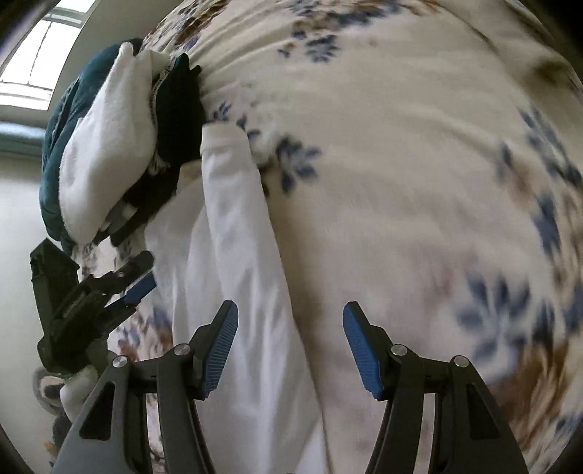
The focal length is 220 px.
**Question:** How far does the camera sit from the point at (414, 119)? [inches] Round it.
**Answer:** 6

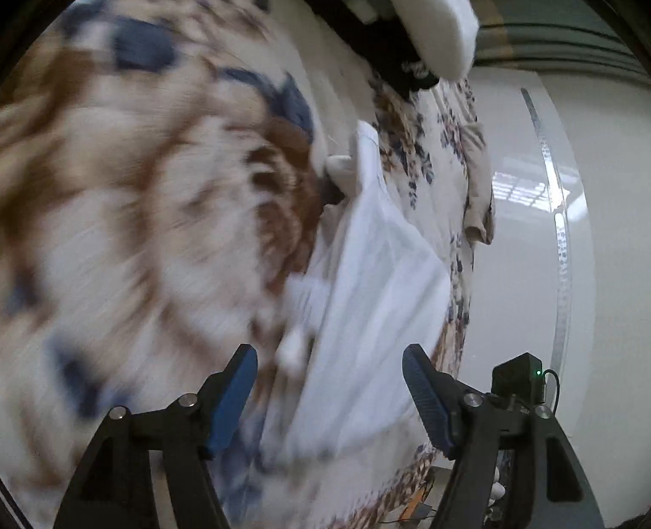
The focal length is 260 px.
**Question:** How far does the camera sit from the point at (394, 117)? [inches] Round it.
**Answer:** 10

